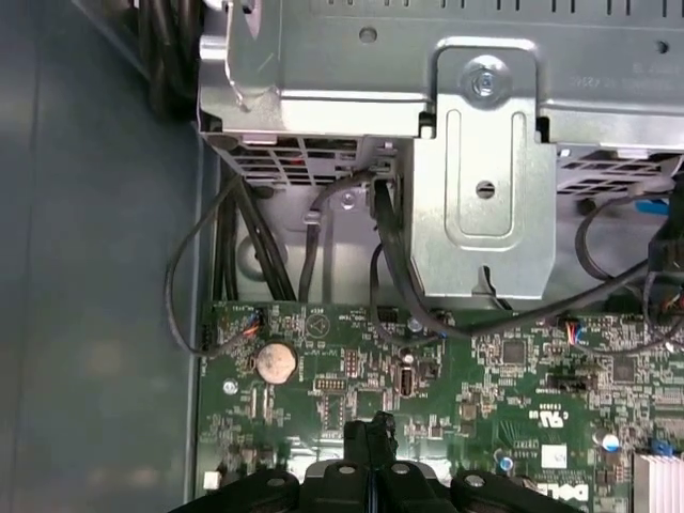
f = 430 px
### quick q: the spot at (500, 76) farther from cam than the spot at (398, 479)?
yes

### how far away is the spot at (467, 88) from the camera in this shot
Estimated at 14.2 centimeters.

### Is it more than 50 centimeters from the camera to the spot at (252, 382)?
no

